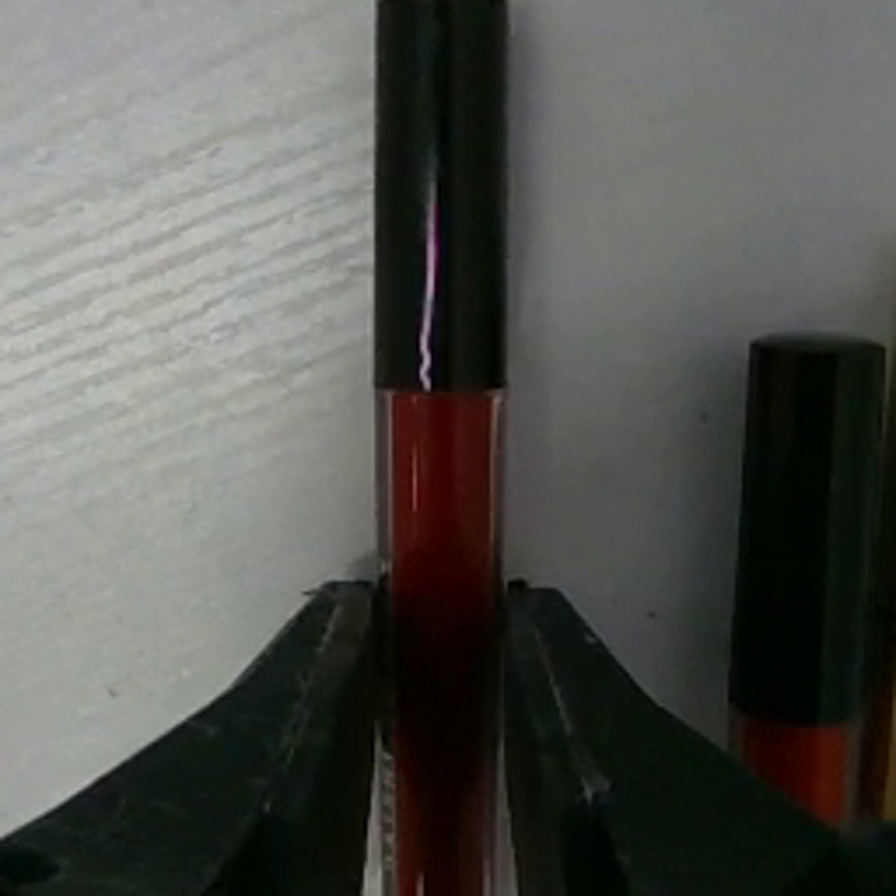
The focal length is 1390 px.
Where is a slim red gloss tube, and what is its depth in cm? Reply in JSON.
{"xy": [442, 40], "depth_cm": 12.9}
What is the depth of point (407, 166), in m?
0.13
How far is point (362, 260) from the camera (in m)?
0.14
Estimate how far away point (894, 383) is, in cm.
14.2
